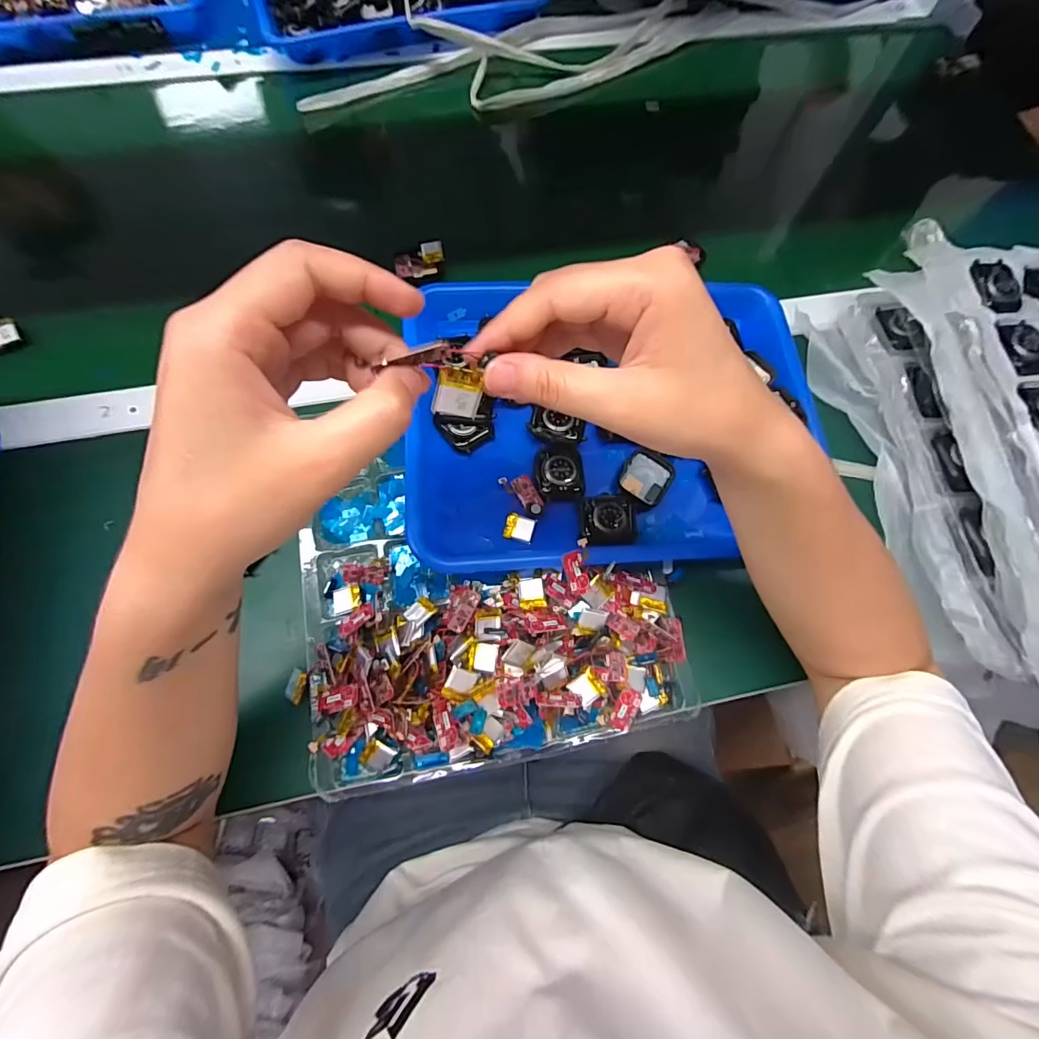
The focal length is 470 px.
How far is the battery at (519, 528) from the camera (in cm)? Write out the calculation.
Edge pixels: (505, 523), (534, 531)
Actual size ~ 2.2 cm
Size in pixels = sqrt((534 - 505)**2 + (531 - 523)**2) = 30 px
Depth = focal length * actual size / size in pixels = 470 * 2.2 / 30 = 34.5 cm
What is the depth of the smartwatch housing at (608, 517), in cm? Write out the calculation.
Edge pixels: (580, 520), (636, 520)
Actual size ~ 4.1 cm
Size in pixels = 636 - 580 = 56 px
Depth = focal length * actual size / size in pixels = 470 * 4.1 / 56 = 34.4 cm
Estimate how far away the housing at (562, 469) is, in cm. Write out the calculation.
Edge pixels: (559, 444), (559, 501)
Actual size ~ 4.3 cm
Size in pixels = 501 - 444 = 57 px
Depth = focal length * actual size / size in pixels = 470 * 4.3 / 57 = 35.5 cm
